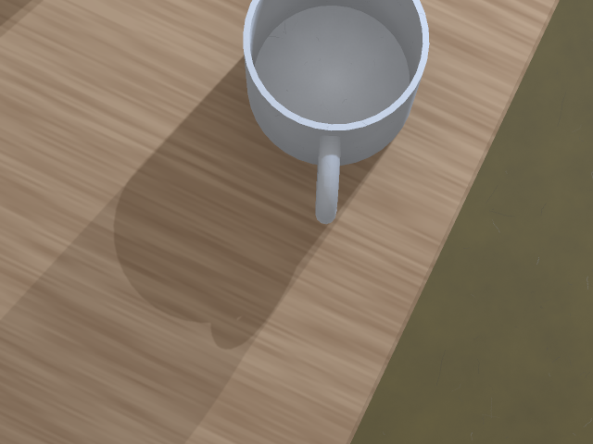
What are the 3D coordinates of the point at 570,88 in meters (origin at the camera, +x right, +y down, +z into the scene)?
(0.279, -0.136, 1.877)

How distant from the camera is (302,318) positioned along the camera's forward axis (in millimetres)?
921

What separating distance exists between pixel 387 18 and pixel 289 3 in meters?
0.05

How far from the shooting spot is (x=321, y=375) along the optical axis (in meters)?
0.92

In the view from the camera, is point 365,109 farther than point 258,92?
Yes

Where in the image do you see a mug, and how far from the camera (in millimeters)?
(334, 79), 935 millimeters

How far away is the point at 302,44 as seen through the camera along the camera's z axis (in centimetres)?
93.7

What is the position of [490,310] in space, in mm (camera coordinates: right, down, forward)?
(194, 89, 1844)

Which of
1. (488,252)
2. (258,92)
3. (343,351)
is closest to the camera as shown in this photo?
(258,92)

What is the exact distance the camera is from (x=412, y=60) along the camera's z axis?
0.91m

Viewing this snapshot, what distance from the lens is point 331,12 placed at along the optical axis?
0.94 meters

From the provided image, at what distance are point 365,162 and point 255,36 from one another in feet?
0.30

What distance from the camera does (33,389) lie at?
0.92 meters

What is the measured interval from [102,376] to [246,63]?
0.18 metres

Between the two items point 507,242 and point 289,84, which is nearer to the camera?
point 289,84

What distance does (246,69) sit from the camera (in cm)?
85.7

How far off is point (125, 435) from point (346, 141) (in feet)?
0.61

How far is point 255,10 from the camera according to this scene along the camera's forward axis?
85.0 centimetres
